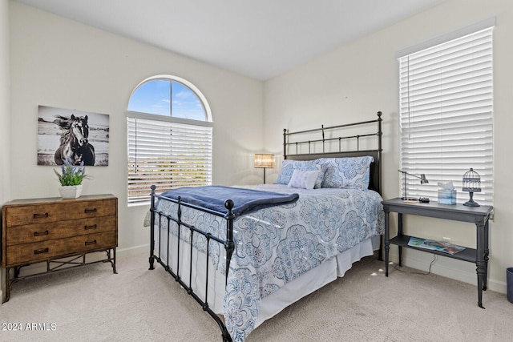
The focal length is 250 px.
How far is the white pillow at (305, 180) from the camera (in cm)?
309.0
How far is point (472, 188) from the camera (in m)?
2.352
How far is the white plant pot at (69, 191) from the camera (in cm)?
254.5
